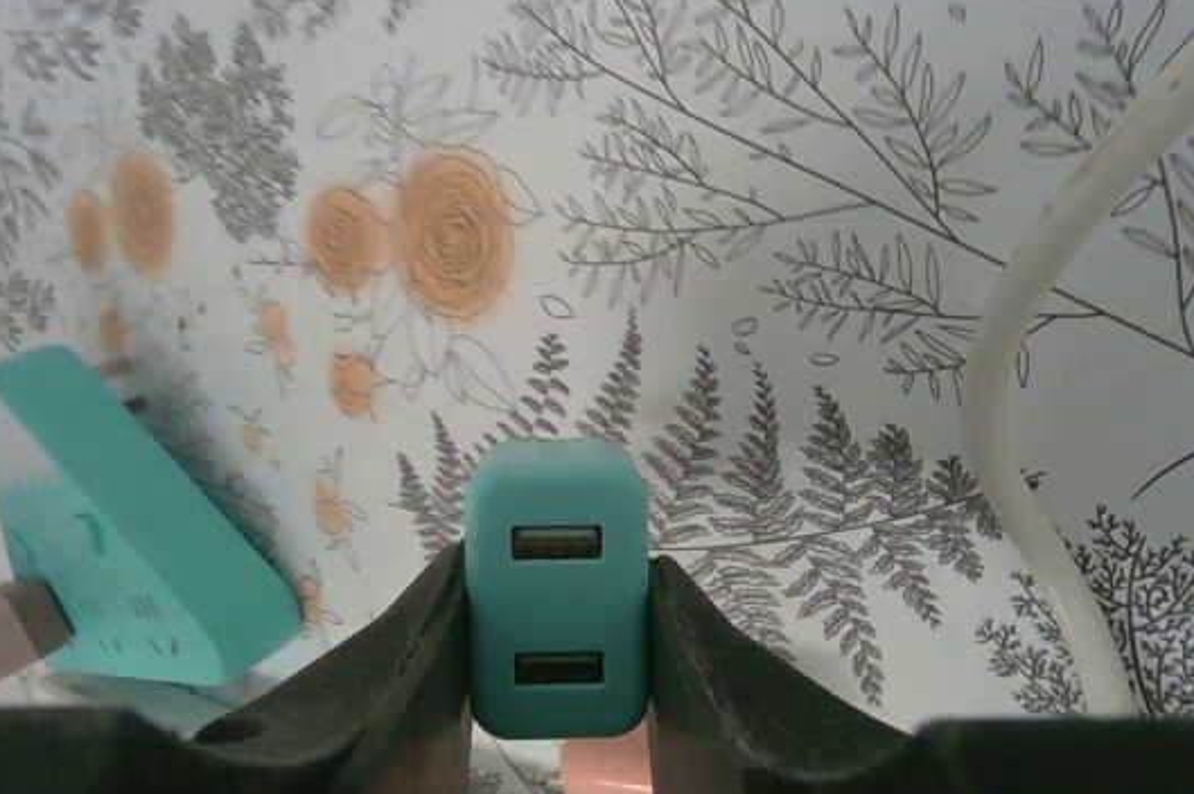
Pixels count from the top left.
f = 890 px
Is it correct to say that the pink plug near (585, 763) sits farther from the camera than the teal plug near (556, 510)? Yes
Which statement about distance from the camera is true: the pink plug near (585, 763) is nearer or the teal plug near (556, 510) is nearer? The teal plug is nearer
